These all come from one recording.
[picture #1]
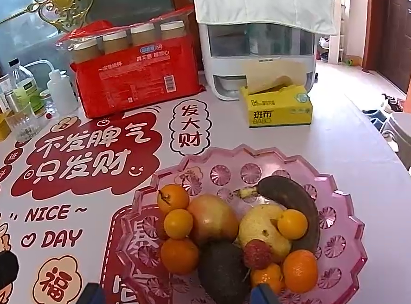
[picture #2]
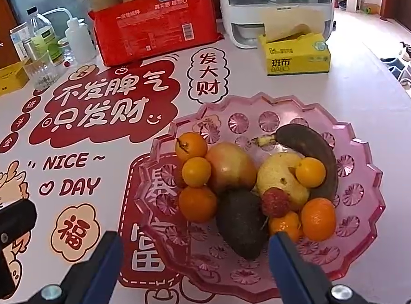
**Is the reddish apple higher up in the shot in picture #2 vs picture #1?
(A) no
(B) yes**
B

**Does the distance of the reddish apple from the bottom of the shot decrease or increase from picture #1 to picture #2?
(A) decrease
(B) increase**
B

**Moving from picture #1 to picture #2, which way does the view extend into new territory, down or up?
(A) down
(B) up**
A

